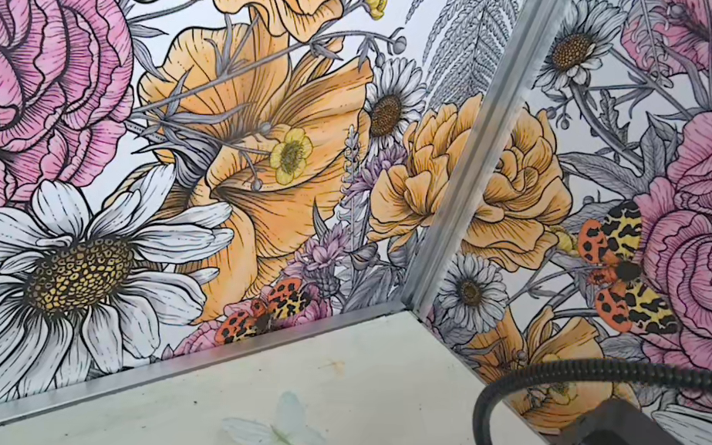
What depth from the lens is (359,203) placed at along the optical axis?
72.5 cm

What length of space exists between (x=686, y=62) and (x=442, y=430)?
0.49m

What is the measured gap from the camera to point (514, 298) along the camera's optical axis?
2.712 ft

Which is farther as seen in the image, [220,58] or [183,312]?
[183,312]

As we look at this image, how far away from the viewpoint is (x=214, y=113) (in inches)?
19.77

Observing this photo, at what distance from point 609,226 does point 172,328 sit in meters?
0.57

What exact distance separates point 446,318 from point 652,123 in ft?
1.35

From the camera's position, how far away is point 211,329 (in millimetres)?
657

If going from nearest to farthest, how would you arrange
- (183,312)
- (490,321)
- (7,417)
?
(7,417), (183,312), (490,321)

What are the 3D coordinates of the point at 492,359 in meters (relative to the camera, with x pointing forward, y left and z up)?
(0.862, -0.209, -0.202)

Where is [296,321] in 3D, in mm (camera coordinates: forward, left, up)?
(769, 93, -136)

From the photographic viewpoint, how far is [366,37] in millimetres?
584

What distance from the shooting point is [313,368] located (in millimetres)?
688

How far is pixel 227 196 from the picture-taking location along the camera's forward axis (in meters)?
0.56

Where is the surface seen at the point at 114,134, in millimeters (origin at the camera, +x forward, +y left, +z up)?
(444, 219, 75)

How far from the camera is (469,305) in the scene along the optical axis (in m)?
0.89

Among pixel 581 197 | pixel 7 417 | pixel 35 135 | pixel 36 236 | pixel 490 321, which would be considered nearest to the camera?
pixel 35 135

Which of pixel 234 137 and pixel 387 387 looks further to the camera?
pixel 387 387

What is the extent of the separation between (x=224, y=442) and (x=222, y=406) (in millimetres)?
48

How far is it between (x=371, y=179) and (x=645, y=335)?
0.39 m

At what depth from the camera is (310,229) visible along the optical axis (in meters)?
0.69

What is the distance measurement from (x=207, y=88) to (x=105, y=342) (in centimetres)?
29.0

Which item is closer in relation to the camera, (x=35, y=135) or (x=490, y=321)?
(x=35, y=135)
